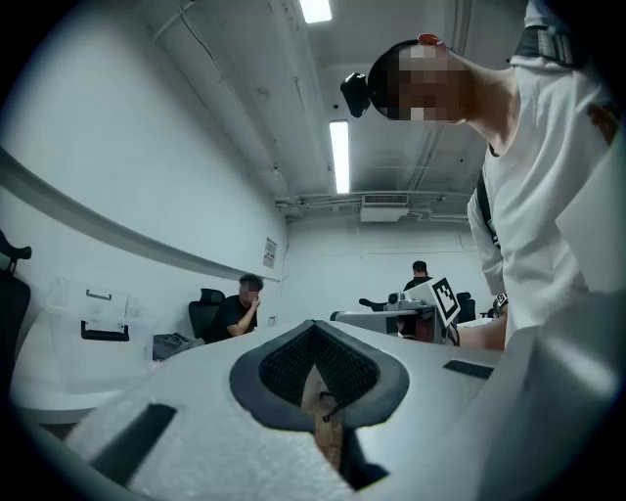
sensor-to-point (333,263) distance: 2.9 m
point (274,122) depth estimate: 1.5 m
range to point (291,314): 2.8 m
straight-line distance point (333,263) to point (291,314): 1.3 m
